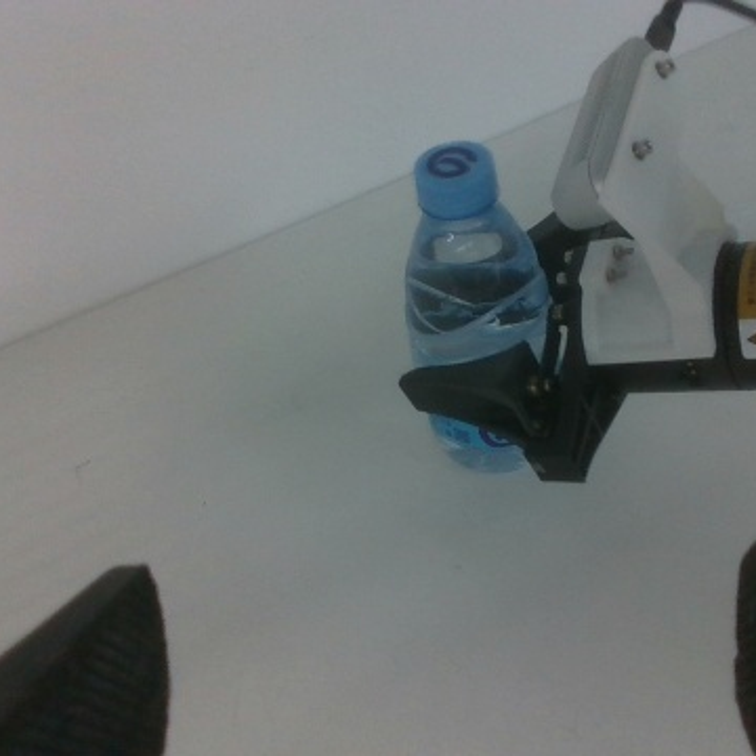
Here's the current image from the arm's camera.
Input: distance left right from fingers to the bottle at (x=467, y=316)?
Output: right: 12 millimetres
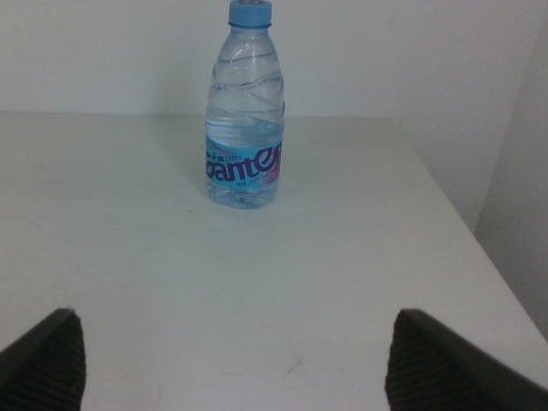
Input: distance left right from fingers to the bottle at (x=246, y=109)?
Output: right: 19 millimetres
